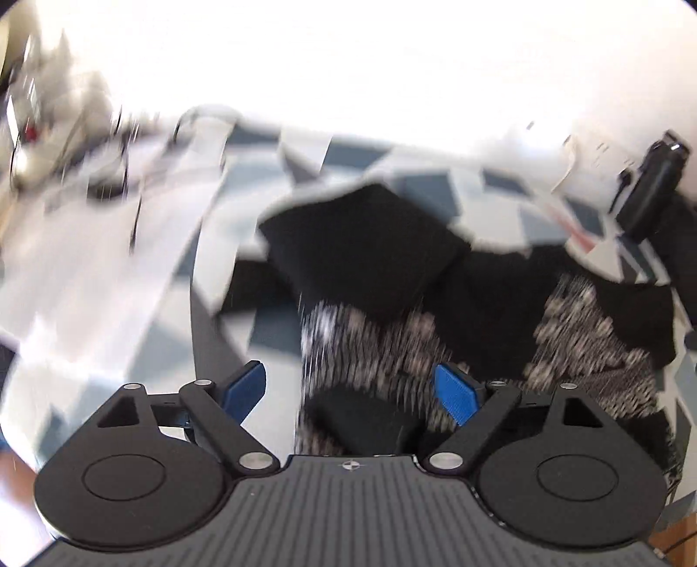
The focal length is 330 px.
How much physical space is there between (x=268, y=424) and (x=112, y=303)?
0.214 metres

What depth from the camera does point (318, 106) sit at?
1.545 feet

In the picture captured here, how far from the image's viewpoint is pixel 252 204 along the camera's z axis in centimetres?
39.2

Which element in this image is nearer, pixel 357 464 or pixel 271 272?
pixel 357 464

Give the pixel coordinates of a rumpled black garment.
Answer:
(362,261)

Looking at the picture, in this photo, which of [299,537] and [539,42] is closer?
[299,537]

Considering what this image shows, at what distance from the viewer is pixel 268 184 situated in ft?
1.395

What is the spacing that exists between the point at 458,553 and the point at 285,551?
2.6 cm

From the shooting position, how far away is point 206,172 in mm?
439

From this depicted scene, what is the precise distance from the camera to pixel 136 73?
409mm

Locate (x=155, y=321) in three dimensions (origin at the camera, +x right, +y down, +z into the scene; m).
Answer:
(-0.187, 0.030, 0.271)

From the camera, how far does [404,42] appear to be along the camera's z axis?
37.5 cm

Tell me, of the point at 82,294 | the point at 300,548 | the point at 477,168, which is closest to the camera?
the point at 300,548

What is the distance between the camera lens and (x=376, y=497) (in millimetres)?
50

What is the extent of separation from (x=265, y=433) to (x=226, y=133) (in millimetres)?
507

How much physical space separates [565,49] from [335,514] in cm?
60.0

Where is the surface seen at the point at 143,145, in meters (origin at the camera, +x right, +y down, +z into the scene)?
(-0.415, -0.288, 0.506)

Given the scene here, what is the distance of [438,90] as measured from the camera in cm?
42.5
